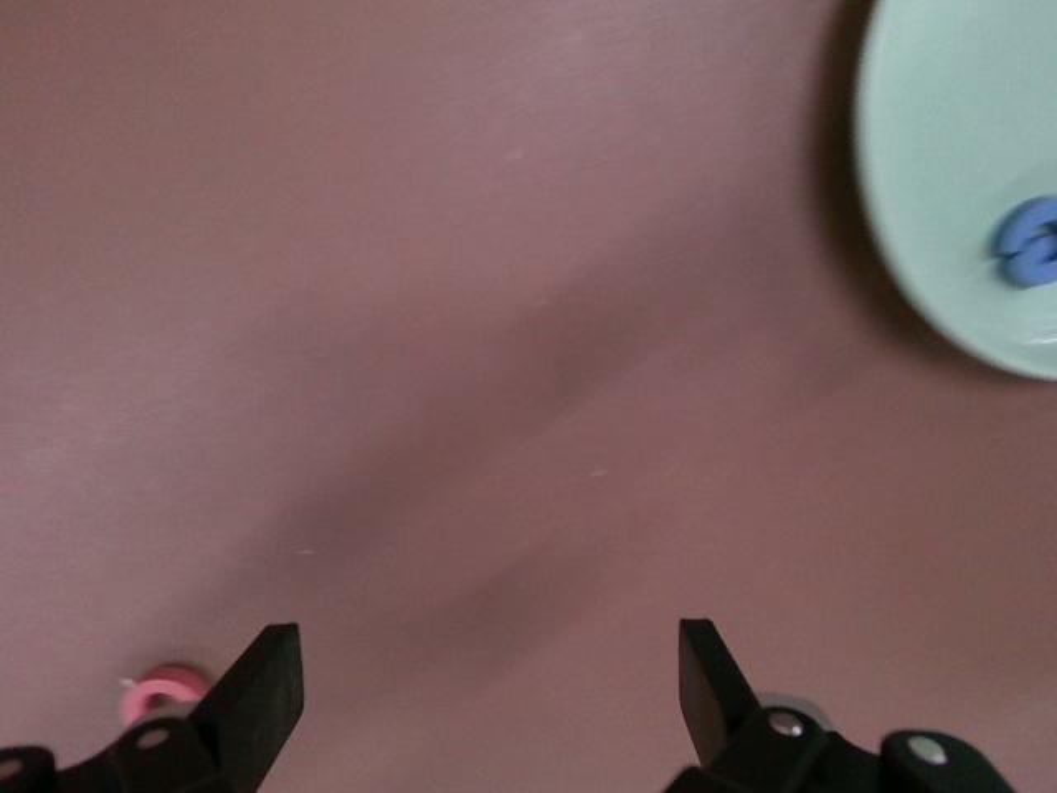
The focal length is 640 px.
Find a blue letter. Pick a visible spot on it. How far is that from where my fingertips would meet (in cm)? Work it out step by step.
Where the fingertips would meet: at (490, 631), depth ≈ 16.4 cm
Blue letter: at (1028, 242), depth ≈ 23.5 cm
Forward = object depth − fingertip depth = 23.5 − 16.4 = 7.1 cm
Right of the fingertips ≈ 19.5 cm
Down from the fingertips ≈ -11.8 cm
Distance = √(forward² + right² + down²) = √(7.1² + 19.5² + (-11.8)²) = 23.9 cm
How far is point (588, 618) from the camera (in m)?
0.28
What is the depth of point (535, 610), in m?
0.27
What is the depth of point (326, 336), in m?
0.24
